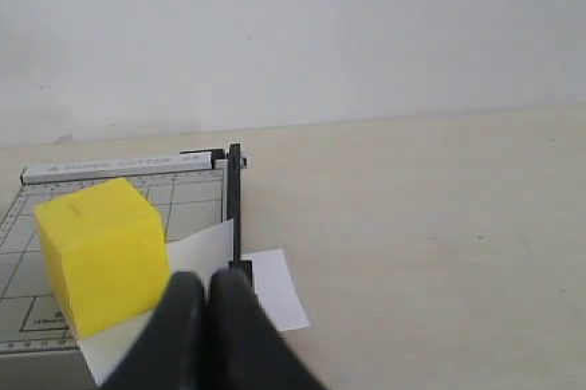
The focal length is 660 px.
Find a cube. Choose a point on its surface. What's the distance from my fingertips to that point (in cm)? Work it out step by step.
Where the fingertips would meet: pixel (206, 315), depth ≈ 12.0 cm
Cube: pixel (99, 232), depth ≈ 37.1 cm
Ahead = object depth - fingertip depth = 37.1 - 12.0 = 25.1 cm
Right of the fingertips ≈ -6.1 cm
Down from the fingertips ≈ 2.0 cm
Straight-line distance = √(ahead² + right² + down²) = √(25.1² + (-6.1)² + 2.0²) = 25.9 cm
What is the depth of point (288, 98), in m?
0.69
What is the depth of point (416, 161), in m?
0.60
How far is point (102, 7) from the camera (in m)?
0.66
